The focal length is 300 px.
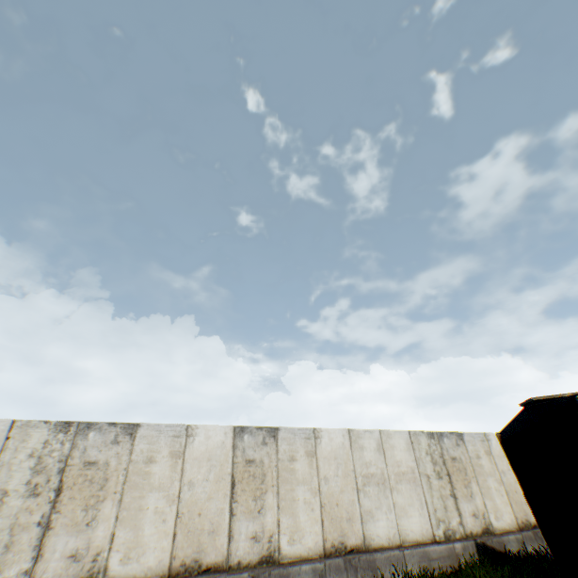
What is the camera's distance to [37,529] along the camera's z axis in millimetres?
5908

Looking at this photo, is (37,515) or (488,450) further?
(488,450)

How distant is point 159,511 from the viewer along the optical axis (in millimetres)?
6748

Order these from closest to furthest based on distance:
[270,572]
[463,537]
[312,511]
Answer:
[270,572] < [312,511] < [463,537]

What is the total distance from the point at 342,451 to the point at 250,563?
3577 millimetres

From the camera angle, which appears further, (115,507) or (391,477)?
(391,477)

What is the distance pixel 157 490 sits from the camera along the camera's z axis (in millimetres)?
6928

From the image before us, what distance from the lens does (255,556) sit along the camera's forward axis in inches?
275

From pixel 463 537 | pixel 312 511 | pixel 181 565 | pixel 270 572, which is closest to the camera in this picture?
pixel 181 565

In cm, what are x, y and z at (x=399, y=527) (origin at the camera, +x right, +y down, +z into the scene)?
(314, 687, 855)

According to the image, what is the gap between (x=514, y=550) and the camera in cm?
950

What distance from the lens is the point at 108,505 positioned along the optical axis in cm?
649

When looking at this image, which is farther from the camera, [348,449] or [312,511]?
[348,449]

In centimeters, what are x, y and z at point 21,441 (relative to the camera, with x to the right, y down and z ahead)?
(-577, 336, 648)

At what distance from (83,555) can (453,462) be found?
35.2 feet

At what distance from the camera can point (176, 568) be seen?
6.37m

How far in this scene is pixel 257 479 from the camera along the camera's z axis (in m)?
7.82

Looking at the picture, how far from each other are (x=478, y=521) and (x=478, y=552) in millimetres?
806

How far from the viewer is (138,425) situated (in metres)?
7.46

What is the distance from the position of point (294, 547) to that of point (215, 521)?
6.82ft

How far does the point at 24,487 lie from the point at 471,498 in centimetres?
1234

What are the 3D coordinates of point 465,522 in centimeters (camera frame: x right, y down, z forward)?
(551, 740, 939)

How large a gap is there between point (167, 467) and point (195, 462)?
65 cm
